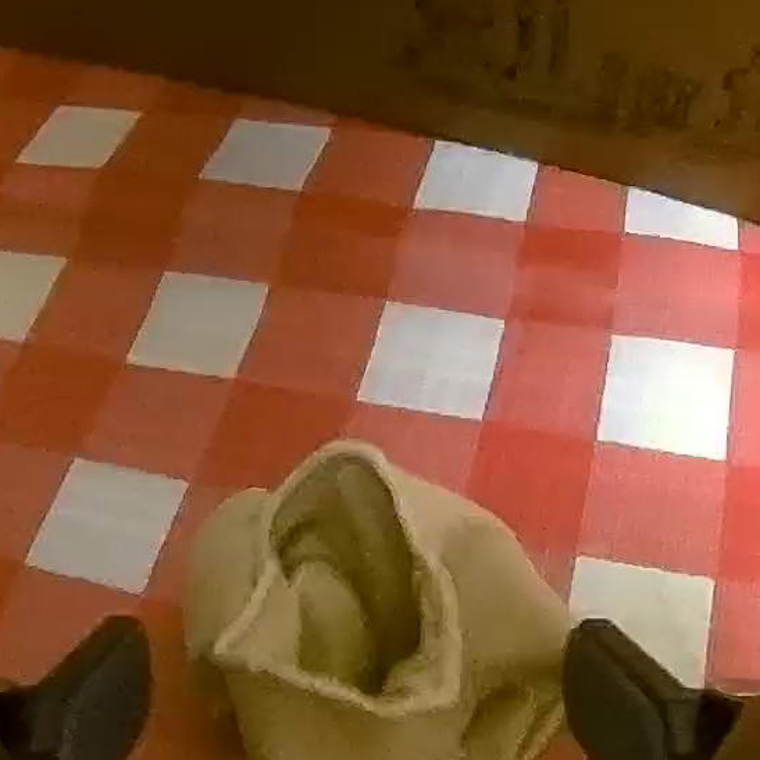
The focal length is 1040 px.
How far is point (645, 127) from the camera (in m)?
0.23
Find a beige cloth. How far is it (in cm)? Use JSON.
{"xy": [378, 630], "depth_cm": 13.9}
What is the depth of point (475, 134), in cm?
25.3
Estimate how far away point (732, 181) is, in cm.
22.7
